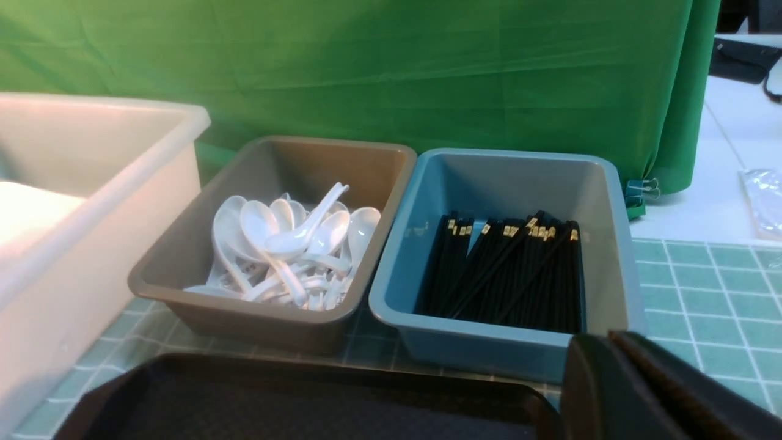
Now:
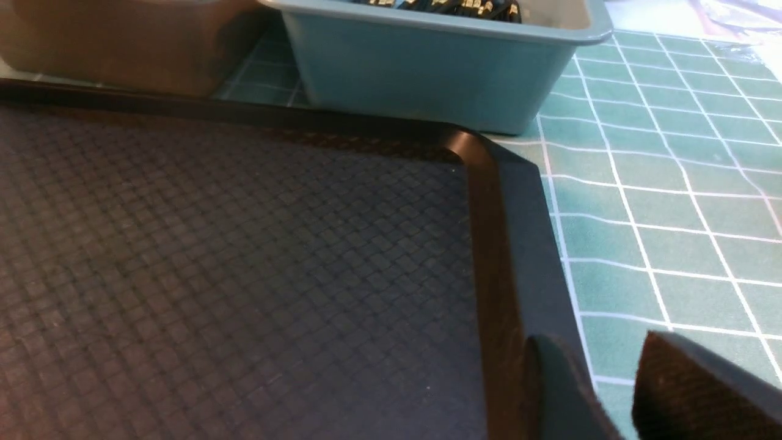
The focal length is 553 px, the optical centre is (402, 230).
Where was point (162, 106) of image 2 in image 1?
[303, 371]
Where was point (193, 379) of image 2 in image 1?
out of view
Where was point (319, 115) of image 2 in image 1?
[418, 377]
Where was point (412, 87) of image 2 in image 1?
[489, 356]
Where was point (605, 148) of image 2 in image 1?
hidden
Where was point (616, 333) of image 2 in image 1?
out of view
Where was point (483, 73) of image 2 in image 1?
[544, 355]
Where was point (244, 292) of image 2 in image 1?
out of view
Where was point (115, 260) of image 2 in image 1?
out of view
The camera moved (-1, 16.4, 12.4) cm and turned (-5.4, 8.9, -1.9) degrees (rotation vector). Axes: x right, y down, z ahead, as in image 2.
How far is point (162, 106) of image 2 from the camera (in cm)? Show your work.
Match in image 1: (303, 371)
Lens distortion: small
With the camera's turn undone = (303, 371) rotated by (5.4, -8.9, 1.9) degrees = (210, 316)
Parallax in y = 316 - 106 = 210 px
Pixels from centre = 316 - 230 = 86 px
Depth = (focal length * move down - pixels from centre * move ahead) / parallax = (553 * 16.4 - 86 * 12.4) / 210 = (9069.2 - 1066.4) / 210 = 8002.8 / 210 = 38.1 cm
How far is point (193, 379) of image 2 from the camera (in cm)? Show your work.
Match in image 1: out of view, so can't triangulate
Depth by eye ~ 23.3 cm
